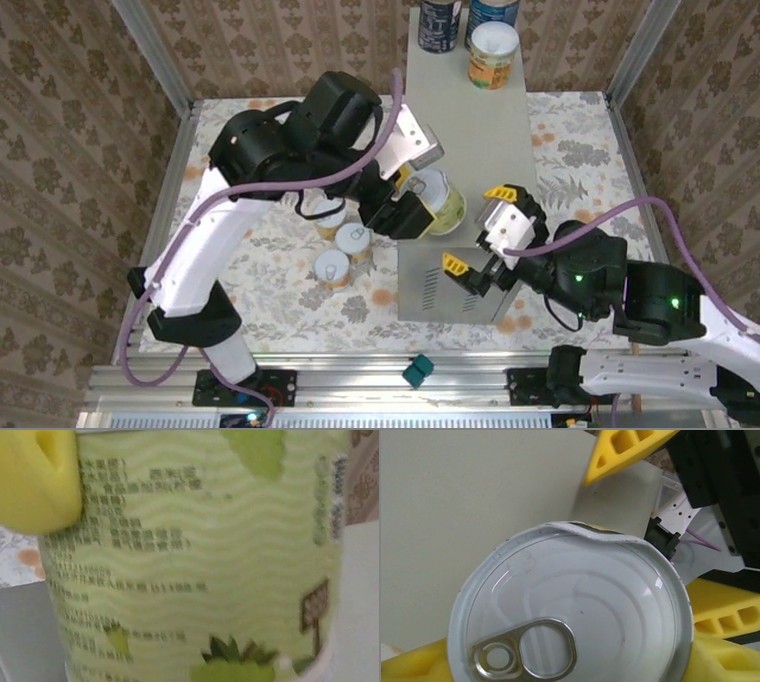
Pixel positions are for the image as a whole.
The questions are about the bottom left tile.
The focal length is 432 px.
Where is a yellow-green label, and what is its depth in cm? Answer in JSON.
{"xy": [206, 552], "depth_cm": 7.3}
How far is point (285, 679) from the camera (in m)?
0.09
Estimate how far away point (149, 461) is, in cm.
6.7
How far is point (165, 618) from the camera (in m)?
0.08
